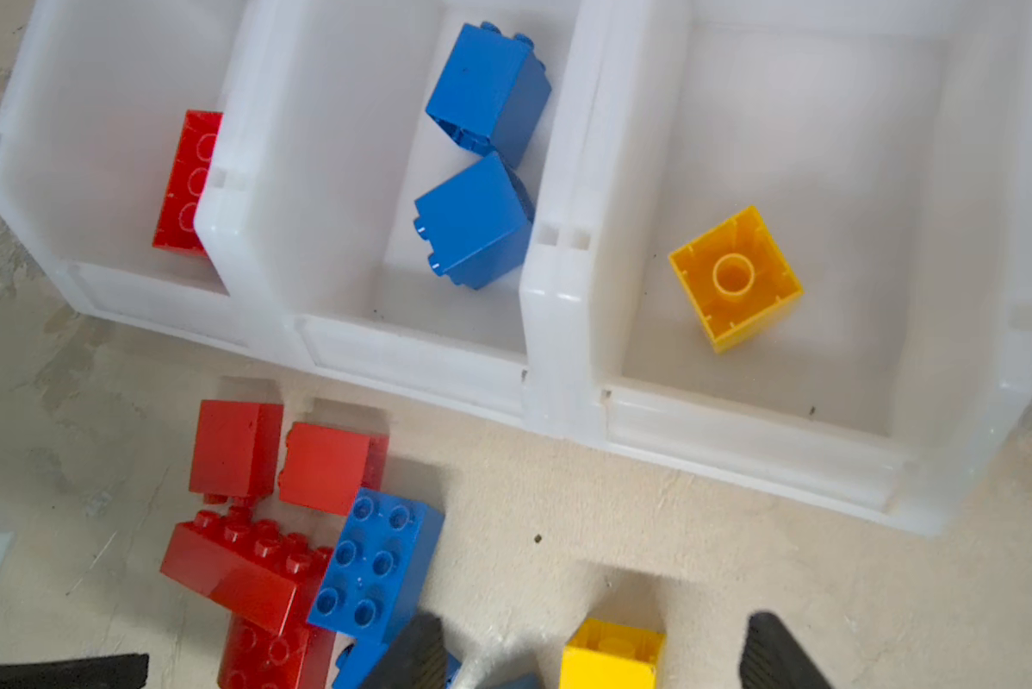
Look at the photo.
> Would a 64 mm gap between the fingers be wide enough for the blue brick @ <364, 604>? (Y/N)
Y
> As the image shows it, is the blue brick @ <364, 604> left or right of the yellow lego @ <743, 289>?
Left
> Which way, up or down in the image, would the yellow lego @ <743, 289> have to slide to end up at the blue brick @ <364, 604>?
Down
